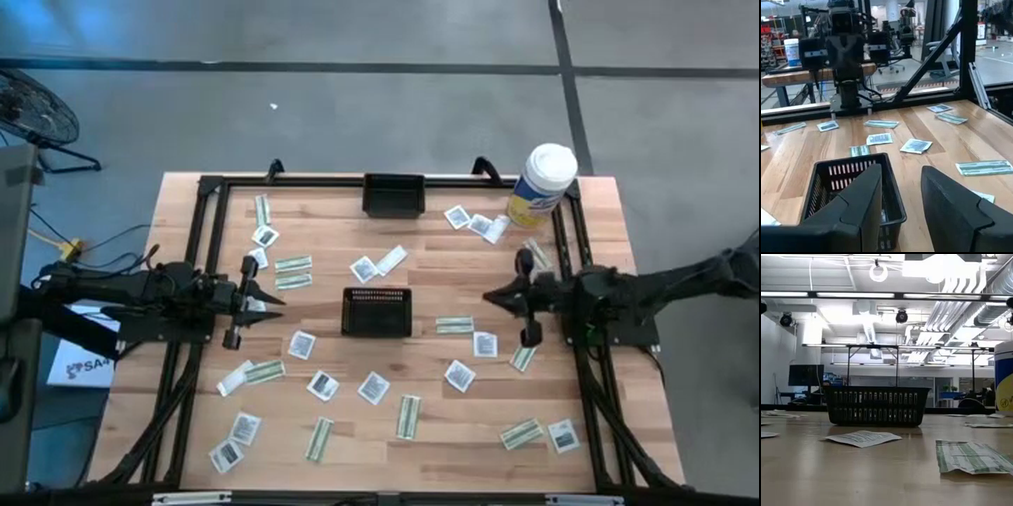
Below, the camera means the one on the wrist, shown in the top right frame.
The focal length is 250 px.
* **distance camera to the black basket at (x=834, y=176) (inches):** 15.2
* **the black basket at (x=834, y=176) left/right from fingers (inches):** left by 3.4
